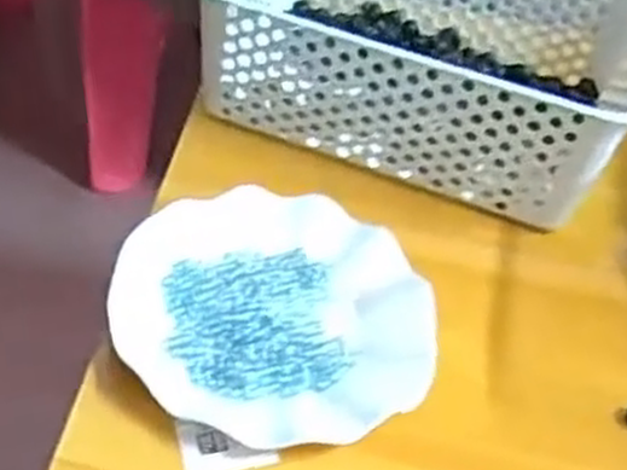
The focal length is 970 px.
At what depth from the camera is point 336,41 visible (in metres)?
0.61

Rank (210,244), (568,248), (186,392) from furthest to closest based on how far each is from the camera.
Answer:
(568,248) → (210,244) → (186,392)

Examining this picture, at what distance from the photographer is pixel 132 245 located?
1.887ft

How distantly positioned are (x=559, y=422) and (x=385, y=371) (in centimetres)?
10.7

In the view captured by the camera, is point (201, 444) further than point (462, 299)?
No

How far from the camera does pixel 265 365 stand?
545mm

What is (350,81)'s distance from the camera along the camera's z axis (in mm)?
632

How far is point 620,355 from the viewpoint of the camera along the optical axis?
0.61 metres

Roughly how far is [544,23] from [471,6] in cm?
5.6

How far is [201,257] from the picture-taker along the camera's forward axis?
0.59m

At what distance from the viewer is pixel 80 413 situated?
20.16 inches

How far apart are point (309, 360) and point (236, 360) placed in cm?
4.3

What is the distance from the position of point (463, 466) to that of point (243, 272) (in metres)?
0.17

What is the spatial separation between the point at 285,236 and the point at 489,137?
14.3cm

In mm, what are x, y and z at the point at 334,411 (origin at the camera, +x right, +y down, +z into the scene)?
(10, 93, 521)

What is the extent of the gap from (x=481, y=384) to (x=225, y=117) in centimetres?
25.9

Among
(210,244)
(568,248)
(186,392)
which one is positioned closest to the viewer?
(186,392)

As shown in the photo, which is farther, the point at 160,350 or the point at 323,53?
the point at 323,53

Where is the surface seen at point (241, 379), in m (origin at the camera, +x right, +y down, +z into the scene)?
(-0.040, 0.079, 0.534)

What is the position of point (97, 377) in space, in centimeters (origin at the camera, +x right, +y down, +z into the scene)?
(-12.1, 8.0, 53.6)

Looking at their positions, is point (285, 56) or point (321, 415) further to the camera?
point (285, 56)

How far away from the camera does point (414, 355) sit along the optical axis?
21.61 inches

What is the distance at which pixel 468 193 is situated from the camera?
674mm
